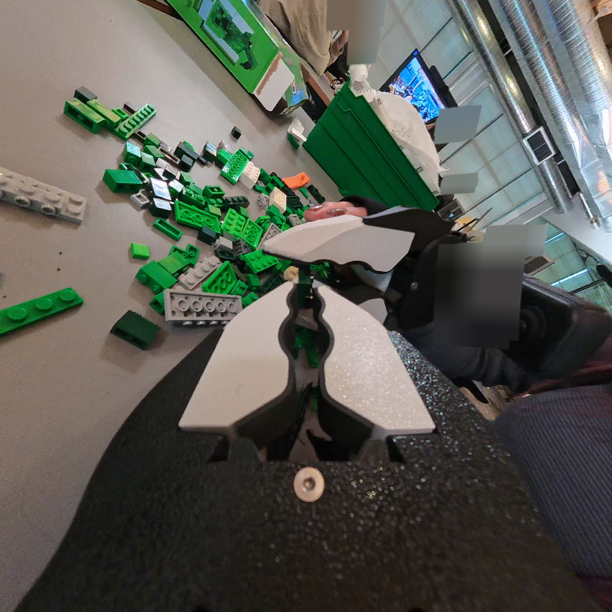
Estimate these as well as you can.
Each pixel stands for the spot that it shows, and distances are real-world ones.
Euclidean the spot at 273,22–the spot at 607,227	595.1 cm
est. distance the spot at 407,163 to the spot at 569,102	584.8 cm
closest to lens, the spot at 116,27 or the spot at 407,163	The spot at 116,27
depth separation the spot at 180,282 to the spot at 352,123	31.5 cm
true distance the spot at 352,123 to the spot at 180,282	47.1 cm
more distant of the spot at 569,102 / the spot at 273,22	The spot at 569,102
